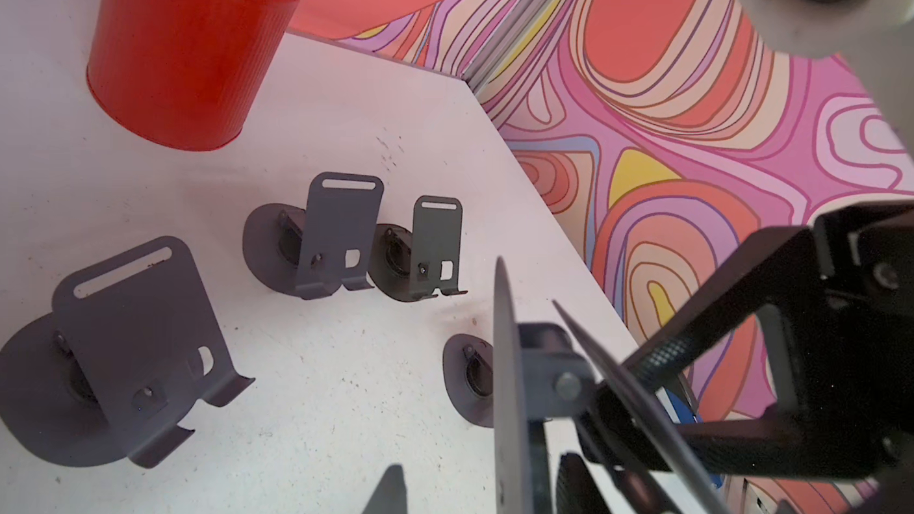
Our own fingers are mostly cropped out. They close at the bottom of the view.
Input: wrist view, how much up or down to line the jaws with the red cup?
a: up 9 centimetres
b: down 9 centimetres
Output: a
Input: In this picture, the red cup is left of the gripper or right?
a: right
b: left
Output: b
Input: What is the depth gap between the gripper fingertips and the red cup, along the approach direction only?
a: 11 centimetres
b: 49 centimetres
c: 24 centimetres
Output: c
